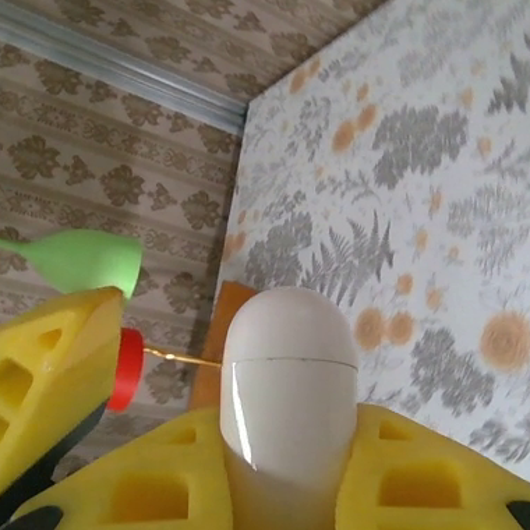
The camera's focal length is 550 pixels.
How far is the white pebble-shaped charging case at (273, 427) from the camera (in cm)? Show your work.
Physical span ≈ 1.9 cm
Edges: (220, 426), (354, 430)
Apparent span = √((354 − 220)² + (430 − 426)²) = 134 px
Depth = focal length × physical span ÷ apparent span = 550 × 1.9 ÷ 134 = 7.8 cm
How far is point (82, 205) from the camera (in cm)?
82.6
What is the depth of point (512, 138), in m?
0.43
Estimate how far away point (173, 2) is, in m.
0.73
